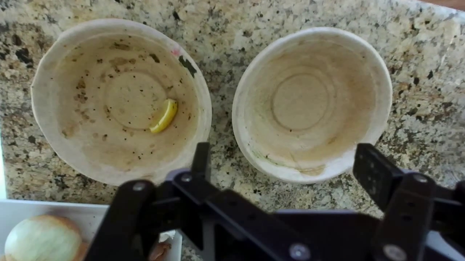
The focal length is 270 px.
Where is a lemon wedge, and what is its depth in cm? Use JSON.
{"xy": [165, 116], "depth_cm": 36.1}
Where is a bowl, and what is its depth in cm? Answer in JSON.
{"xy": [91, 137], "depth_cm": 36.4}
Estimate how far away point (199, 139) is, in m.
0.342
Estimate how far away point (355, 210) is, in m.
0.475
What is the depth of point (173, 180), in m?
0.114
